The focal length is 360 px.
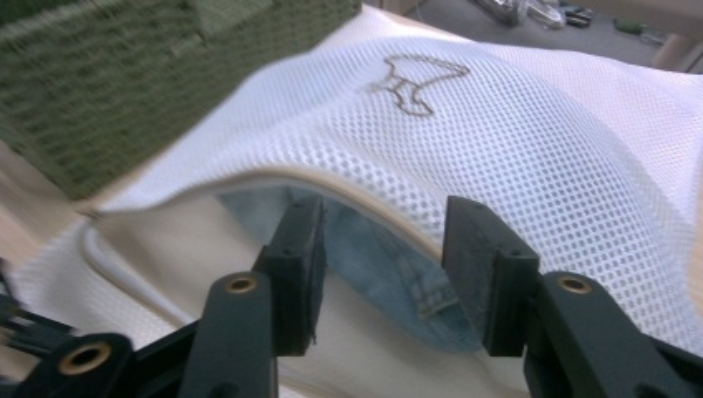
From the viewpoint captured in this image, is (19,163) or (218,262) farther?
(19,163)

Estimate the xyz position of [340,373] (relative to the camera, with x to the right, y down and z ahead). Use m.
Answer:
(-0.005, 0.093, 0.192)

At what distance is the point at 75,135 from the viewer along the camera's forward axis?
24.3 centimetres

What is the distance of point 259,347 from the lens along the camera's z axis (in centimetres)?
5.5

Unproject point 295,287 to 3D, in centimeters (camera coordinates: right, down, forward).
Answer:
(-1.1, 1.8, 7.4)

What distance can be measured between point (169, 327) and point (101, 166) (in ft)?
0.463

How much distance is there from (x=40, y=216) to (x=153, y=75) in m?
0.131

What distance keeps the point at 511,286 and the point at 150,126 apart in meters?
0.297

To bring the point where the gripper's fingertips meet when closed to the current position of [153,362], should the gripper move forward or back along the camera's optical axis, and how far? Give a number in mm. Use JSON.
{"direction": "back", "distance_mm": 50}

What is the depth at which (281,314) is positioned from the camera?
75 mm

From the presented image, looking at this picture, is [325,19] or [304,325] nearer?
[304,325]

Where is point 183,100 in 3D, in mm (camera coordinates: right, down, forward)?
(-139, -83, 300)

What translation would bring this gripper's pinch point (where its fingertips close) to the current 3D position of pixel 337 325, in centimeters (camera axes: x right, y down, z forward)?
(-1.6, 6.3, 9.2)

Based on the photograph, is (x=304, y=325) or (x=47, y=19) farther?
(x=47, y=19)

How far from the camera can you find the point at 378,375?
19.7 cm

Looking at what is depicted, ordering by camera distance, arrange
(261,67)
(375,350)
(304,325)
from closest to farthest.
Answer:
(304,325), (375,350), (261,67)

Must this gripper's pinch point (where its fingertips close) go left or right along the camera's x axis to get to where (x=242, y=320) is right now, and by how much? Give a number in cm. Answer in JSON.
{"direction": "left", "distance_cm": 2.7}

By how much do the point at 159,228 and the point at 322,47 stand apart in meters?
0.272

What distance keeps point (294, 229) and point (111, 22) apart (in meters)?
0.237

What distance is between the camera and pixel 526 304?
7.3cm

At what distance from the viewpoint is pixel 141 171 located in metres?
0.288

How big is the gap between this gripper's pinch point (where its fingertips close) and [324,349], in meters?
0.116

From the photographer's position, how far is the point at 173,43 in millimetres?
271

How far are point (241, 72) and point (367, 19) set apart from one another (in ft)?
0.636

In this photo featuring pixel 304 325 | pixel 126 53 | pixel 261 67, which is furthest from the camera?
pixel 261 67

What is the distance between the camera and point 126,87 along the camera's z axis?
0.257 m

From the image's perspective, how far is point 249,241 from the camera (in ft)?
0.770
